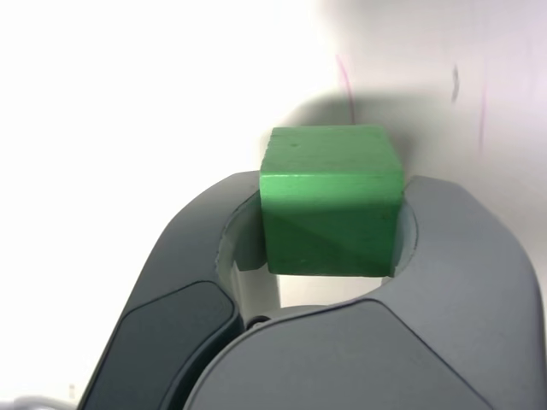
In the depth comparison of point (x=142, y=62) and point (x=375, y=274), the closer one is point (x=375, y=274).
In the depth comparison of point (x=135, y=166) and point (x=394, y=83), the closer one is point (x=394, y=83).
In the depth comparison of point (x=493, y=297) and point (x=113, y=177), the closer one is point (x=493, y=297).
